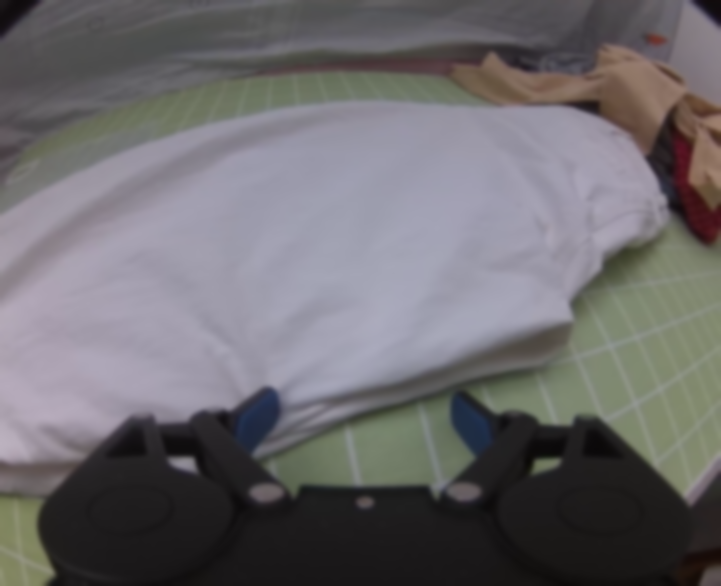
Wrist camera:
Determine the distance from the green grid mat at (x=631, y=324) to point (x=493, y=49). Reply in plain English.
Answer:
As the crow flies, the green grid mat at (x=631, y=324) to point (x=493, y=49) is 57 cm.
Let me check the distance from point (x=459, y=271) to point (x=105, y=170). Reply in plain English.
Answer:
Straight-line distance, point (x=459, y=271) to point (x=105, y=170): 31 cm.
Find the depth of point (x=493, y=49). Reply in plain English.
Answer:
The distance between the lens and point (x=493, y=49) is 46 cm.
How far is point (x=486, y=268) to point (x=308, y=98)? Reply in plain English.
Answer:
The direct distance between point (x=486, y=268) and point (x=308, y=98) works out to 36 cm.
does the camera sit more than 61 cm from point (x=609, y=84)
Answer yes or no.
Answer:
no
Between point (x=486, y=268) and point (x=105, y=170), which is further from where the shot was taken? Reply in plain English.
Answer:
Measured from the camera, the farther of point (x=105, y=170) and point (x=486, y=268) is point (x=105, y=170).
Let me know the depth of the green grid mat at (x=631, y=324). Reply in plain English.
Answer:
The distance between the lens and the green grid mat at (x=631, y=324) is 21 cm.
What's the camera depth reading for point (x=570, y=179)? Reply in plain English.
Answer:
From where the picture was taken, point (x=570, y=179) is about 22 cm away.
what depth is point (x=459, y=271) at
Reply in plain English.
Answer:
The depth at point (x=459, y=271) is 17 cm.
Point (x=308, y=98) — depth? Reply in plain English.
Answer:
In camera coordinates, point (x=308, y=98) has a depth of 37 cm.
